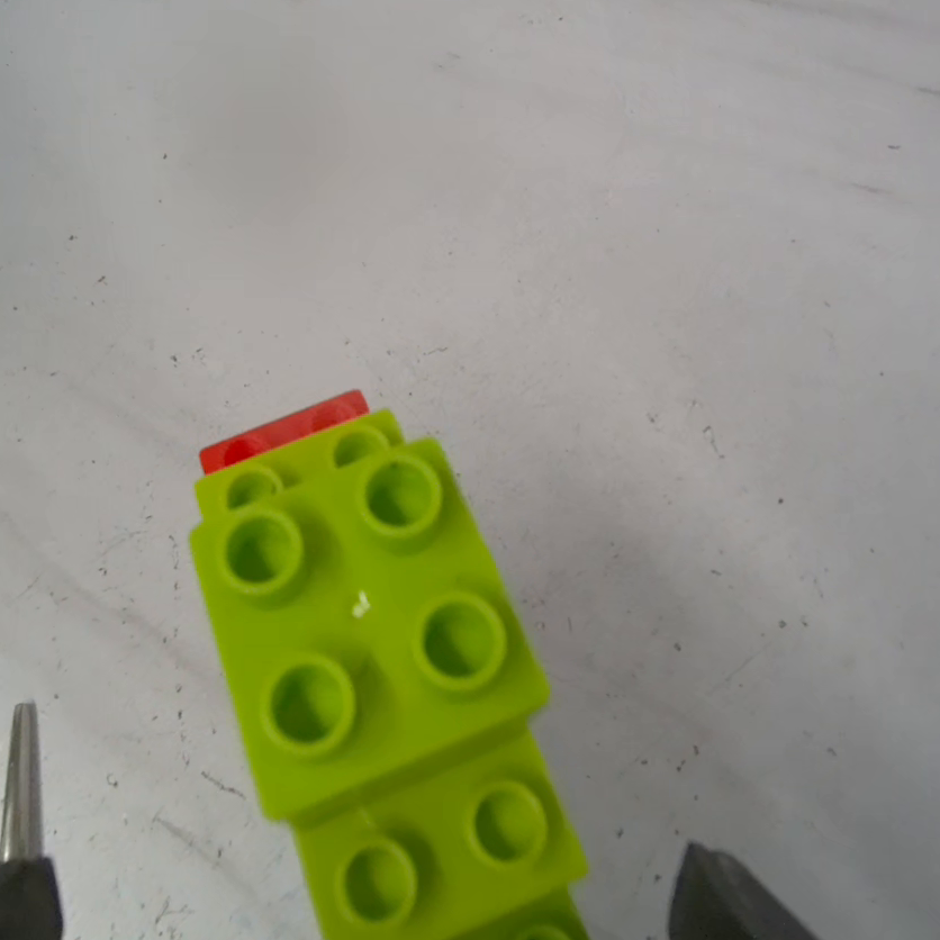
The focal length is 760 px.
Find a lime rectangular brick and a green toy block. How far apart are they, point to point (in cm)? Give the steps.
Lime rectangular brick: pixel (361, 616), depth ≈ 8.8 cm
Green toy block: pixel (459, 846), depth ≈ 8.7 cm
Difference across the image ≈ 2.7 cm
Depth difference = 8.8 − 8.7 = 0.1 cm
Total distance = √(difference across the image² + depth difference²) = √(2.7² + 0.1²) = 2.7 cm
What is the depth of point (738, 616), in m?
0.209
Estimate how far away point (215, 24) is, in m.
0.331
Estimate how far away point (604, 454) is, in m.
0.233
